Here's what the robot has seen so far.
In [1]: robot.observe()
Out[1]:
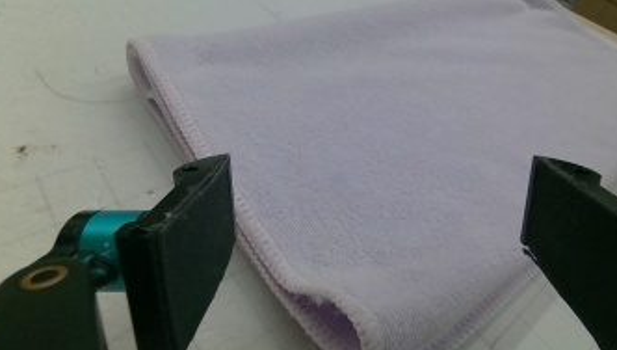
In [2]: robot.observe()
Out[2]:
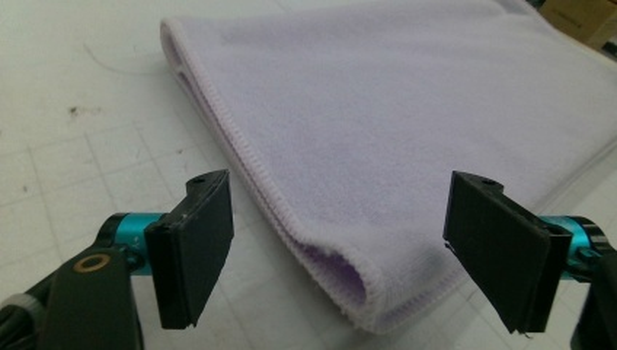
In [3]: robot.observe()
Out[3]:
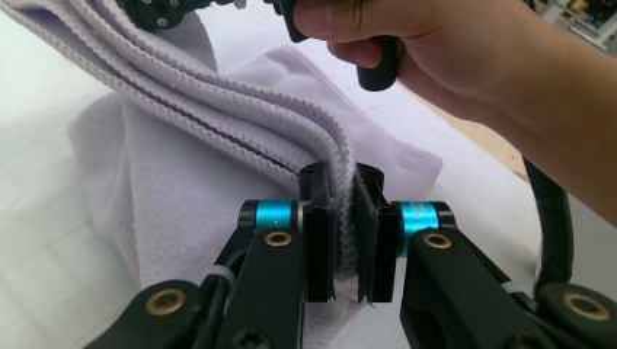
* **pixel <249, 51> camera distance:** 302 millimetres
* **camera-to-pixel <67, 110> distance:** 200 millimetres
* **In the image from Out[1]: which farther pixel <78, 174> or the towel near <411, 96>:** The towel near <411, 96>
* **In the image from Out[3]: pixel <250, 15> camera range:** 343 millimetres
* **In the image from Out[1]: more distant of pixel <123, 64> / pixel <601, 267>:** Pixel <123, 64>
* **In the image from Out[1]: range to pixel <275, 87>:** 204 millimetres
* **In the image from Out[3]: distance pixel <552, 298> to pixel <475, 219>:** 230 millimetres
